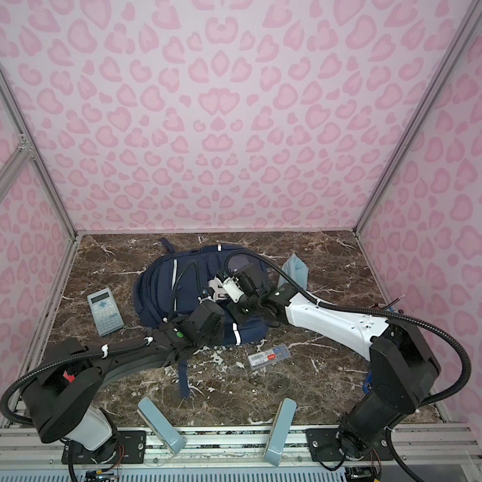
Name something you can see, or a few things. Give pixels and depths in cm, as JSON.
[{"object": "grey pocket calculator", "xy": [107, 318], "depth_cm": 97.0}, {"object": "aluminium base rail", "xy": [239, 455], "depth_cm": 73.7}]
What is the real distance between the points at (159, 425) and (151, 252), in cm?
61.3
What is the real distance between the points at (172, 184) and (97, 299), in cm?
48.4
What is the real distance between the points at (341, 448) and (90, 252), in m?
1.016
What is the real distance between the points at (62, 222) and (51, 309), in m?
0.349
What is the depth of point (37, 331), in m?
1.014
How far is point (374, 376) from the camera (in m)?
0.480
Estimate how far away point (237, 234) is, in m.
1.223
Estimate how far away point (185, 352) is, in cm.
62.0
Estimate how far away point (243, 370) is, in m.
0.874
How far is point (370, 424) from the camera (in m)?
0.590
